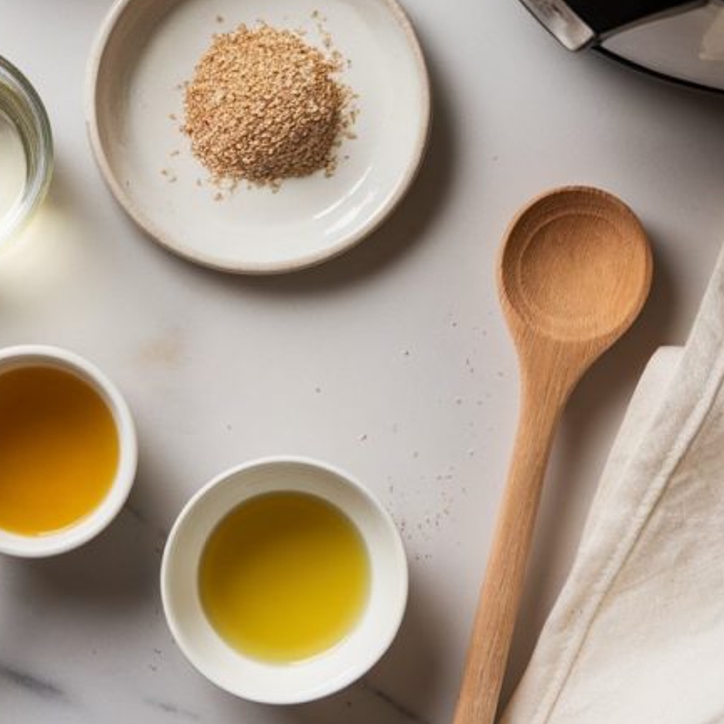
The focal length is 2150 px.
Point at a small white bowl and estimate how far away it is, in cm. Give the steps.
Location: (313, 664)
Edge pixels: (169, 627), (400, 540)
Apparent size = √((400 - 169)² + (627 - 540)²) = 247 px
Real size ≈ 9.8 cm
Depth = focal length × real size / apparent size = 2150 × 9.8 / 247 = 85.3 cm
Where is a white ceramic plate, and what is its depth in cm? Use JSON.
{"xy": [169, 59], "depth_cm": 89.4}
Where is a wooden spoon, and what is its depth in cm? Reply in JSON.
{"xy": [554, 345], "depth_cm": 86.9}
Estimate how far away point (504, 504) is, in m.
0.865
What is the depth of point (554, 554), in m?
0.883
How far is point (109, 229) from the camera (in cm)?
88.9
